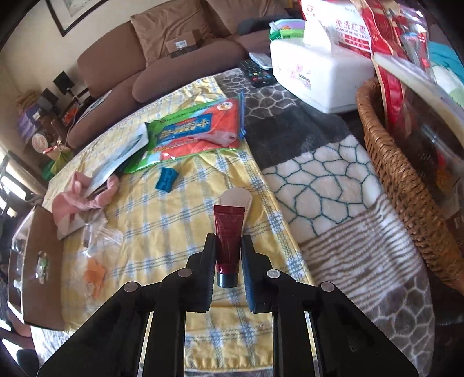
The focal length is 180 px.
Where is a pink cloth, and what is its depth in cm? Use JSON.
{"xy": [83, 197], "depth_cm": 24.5}
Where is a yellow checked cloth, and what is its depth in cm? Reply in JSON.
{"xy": [162, 220], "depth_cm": 20.3}
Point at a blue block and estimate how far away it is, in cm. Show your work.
Location: (166, 180)
Opposite edges: (162, 192), (171, 168)
Size in the image = √((171 - 162)² + (192 - 168)²) = 26 px
True size ≈ 3.4 cm
Depth = focal length × true size / size in the image = 180 × 3.4 / 26 = 23.5 cm
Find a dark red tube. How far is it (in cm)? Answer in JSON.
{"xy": [229, 229], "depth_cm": 12.0}
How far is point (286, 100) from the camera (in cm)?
25.9
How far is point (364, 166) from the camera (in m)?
0.16
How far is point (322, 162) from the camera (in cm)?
18.2
